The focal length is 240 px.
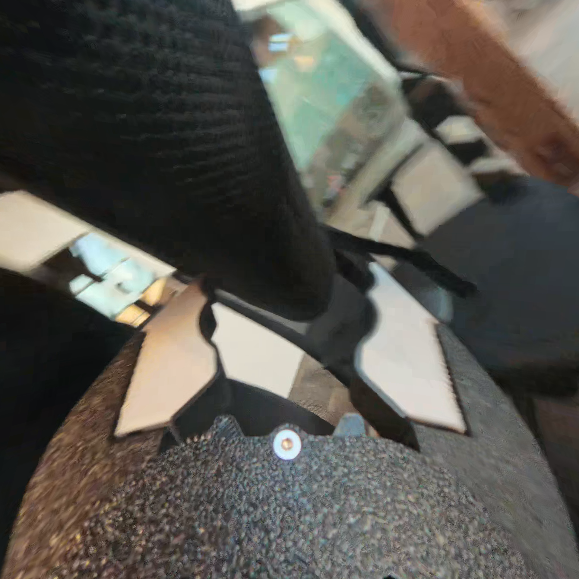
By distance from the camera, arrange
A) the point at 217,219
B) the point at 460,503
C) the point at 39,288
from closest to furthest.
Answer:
the point at 460,503
the point at 217,219
the point at 39,288

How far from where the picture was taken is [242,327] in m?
2.181

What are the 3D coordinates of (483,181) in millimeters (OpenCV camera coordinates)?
(490, -272, 613)

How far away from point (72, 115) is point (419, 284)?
649 mm

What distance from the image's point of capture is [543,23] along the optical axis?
194.1cm

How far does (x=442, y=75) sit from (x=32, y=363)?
133.8cm

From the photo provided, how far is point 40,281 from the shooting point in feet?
0.431

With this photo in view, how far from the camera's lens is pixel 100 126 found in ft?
0.207

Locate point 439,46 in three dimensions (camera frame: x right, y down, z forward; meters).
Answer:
(0.526, -0.854, 0.853)

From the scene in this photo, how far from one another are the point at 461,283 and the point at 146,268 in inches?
82.63

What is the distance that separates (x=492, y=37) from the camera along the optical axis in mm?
792

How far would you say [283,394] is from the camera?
1.988 metres

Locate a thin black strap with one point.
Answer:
(423, 260)

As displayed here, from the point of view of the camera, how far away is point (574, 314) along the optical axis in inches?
13.26

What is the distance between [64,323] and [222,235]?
9.2cm

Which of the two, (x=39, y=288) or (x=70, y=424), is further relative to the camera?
(x=39, y=288)

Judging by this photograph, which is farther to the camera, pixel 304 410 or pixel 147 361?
pixel 304 410

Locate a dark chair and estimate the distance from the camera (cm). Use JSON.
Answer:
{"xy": [517, 282], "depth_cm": 42.6}

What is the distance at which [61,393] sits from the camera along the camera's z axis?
0.103 meters
